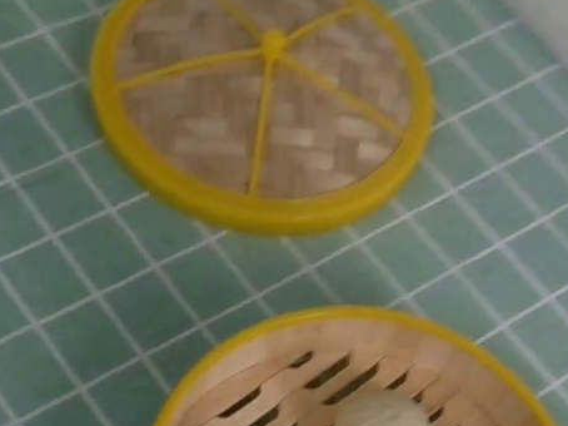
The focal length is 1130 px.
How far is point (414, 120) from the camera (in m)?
0.745
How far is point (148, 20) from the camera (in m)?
0.744
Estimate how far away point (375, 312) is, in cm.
60.9
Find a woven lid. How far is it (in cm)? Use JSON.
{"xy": [263, 95], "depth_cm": 71.0}
